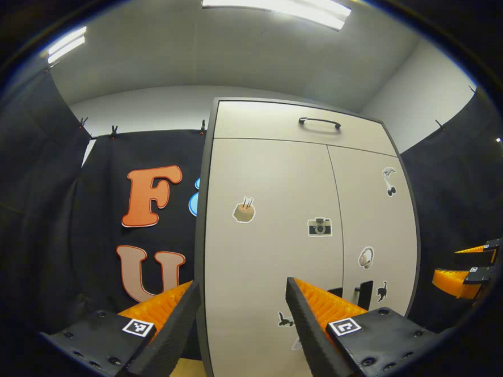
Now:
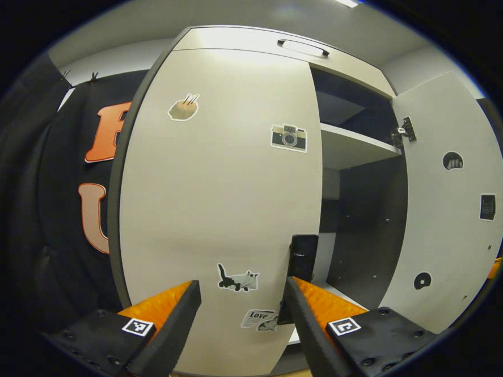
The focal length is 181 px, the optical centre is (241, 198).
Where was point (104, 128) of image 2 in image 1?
[137, 194]
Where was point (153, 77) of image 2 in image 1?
[209, 173]
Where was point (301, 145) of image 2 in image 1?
[328, 231]
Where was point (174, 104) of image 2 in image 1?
[236, 207]
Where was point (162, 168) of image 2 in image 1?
[237, 258]
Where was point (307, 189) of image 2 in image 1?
[333, 260]
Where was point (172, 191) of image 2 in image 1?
[247, 273]
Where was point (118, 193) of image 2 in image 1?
[203, 276]
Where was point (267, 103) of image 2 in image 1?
[302, 200]
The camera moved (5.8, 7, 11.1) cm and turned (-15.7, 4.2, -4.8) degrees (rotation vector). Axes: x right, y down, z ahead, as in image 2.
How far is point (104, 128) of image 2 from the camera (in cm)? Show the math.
Match in image 1: (137, 194)
Lens distortion: too large to triangulate
Depth: about 53.5 cm
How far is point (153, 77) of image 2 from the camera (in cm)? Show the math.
Match in image 1: (209, 173)
Lens distortion: too large to triangulate
Depth: about 20.0 cm
